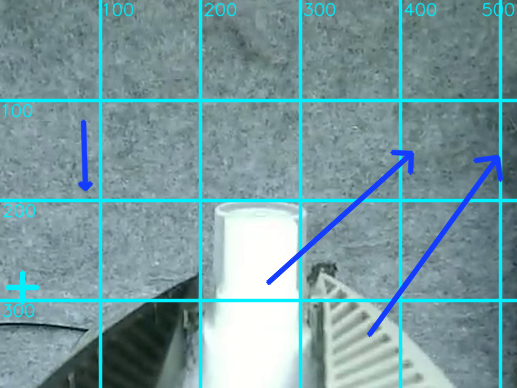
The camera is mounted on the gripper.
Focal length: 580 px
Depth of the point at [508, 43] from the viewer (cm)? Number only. 22.9
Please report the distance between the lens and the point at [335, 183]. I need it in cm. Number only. 23.4
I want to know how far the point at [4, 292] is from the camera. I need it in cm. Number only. 24.4
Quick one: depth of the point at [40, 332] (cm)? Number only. 24.4
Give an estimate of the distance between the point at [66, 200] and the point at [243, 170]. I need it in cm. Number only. 7.6
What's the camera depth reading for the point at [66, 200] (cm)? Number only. 24.0
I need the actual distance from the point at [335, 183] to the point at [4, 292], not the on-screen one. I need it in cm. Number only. 14.9
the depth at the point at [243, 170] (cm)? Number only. 23.6
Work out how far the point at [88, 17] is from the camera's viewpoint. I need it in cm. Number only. 23.4
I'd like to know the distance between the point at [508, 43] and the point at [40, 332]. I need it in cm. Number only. 22.4
